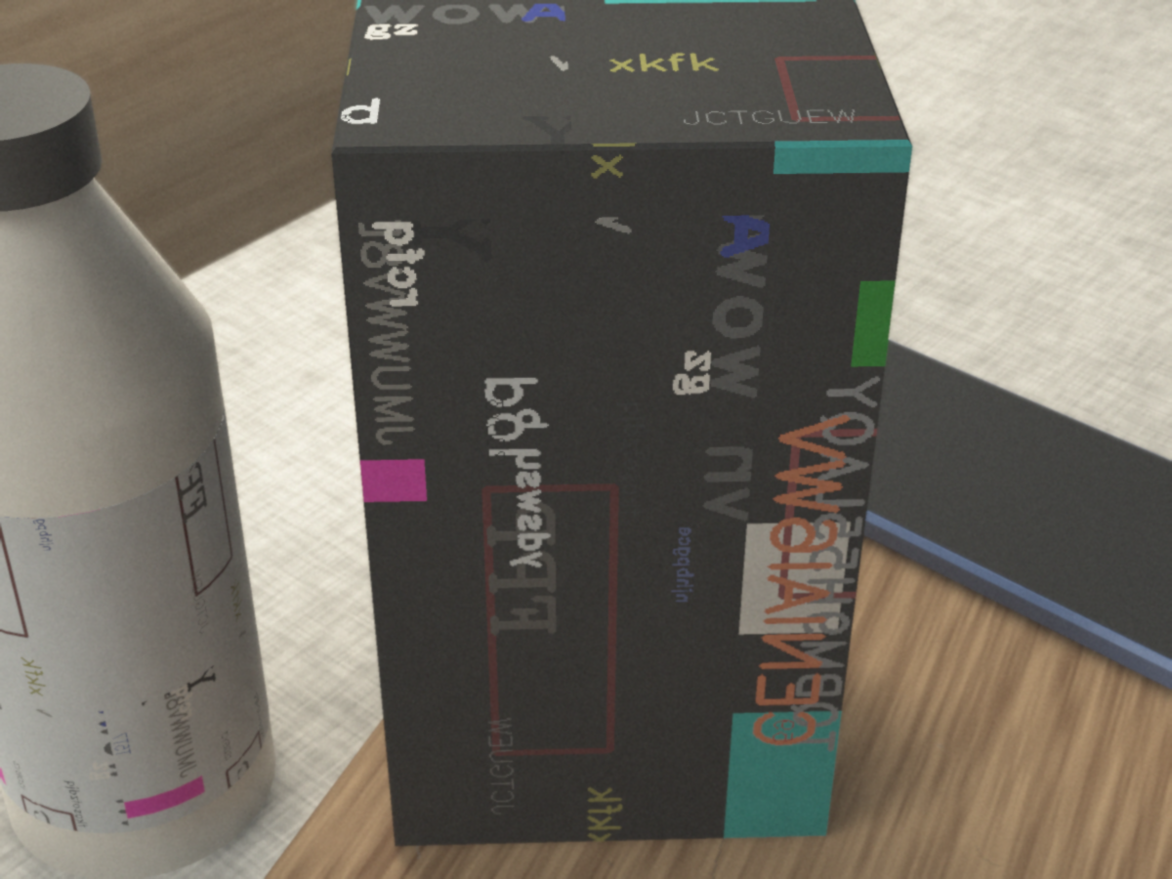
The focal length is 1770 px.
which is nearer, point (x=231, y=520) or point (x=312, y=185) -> Point (x=231, y=520).
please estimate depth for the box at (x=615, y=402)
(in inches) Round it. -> 12 inches.
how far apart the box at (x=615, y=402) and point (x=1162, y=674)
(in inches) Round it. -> 7 inches.
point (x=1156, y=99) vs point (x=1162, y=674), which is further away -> Point (x=1156, y=99).
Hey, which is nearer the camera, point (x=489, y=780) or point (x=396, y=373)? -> Point (x=396, y=373).
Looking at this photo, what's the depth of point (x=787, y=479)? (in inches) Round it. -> 13 inches.
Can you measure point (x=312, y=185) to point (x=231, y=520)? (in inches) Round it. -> 15 inches.
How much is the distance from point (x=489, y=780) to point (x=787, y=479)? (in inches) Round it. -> 4 inches.
